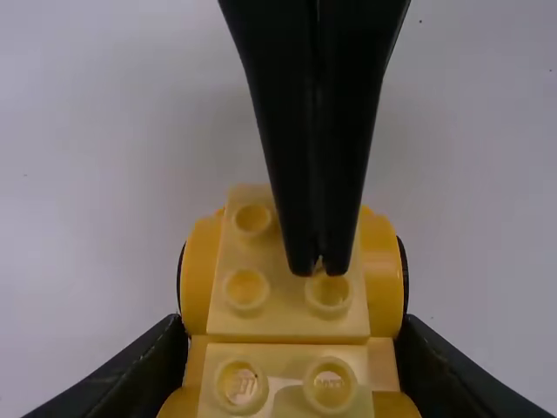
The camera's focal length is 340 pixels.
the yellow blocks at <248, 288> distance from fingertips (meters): 0.032
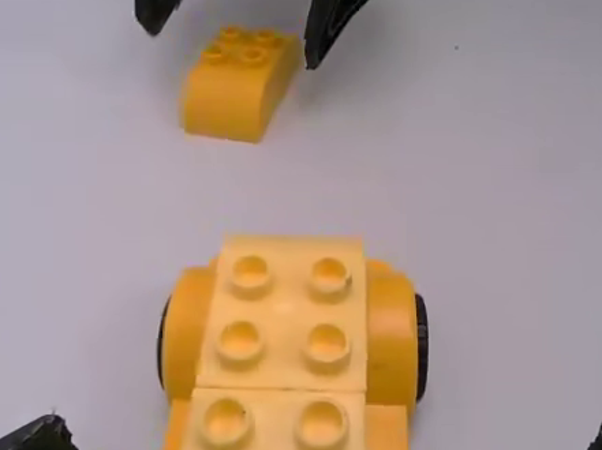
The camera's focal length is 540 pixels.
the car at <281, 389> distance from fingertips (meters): 0.014
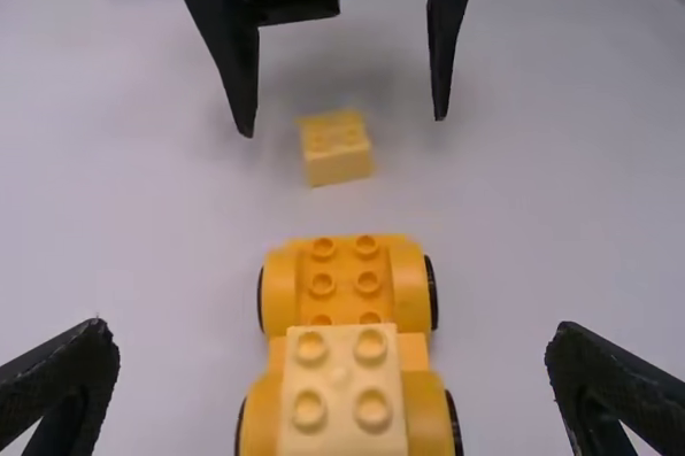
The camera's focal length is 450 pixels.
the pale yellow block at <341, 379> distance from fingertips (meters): 0.028
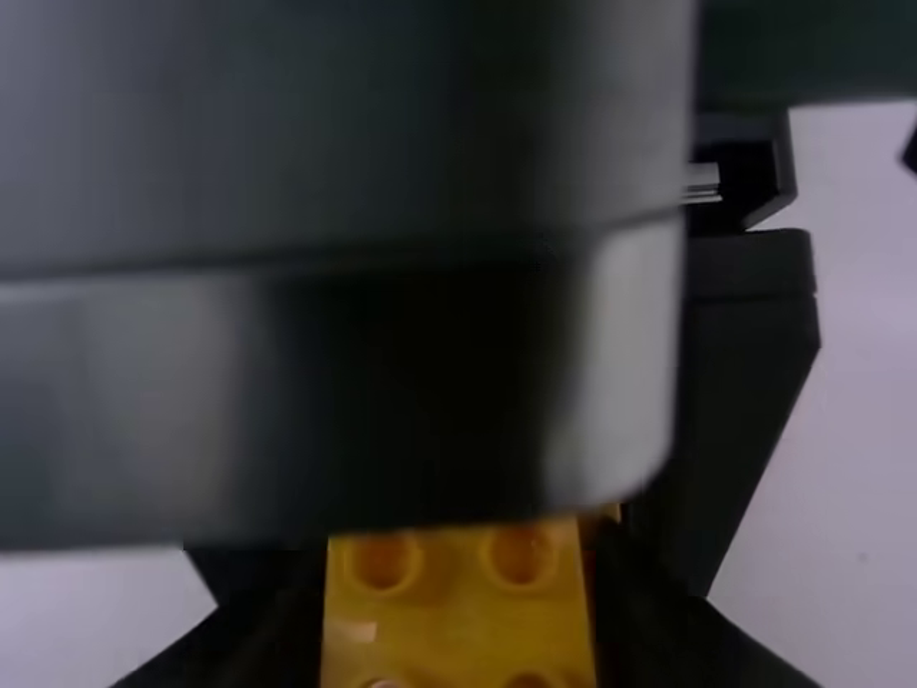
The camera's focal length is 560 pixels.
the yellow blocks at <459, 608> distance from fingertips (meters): 0.021
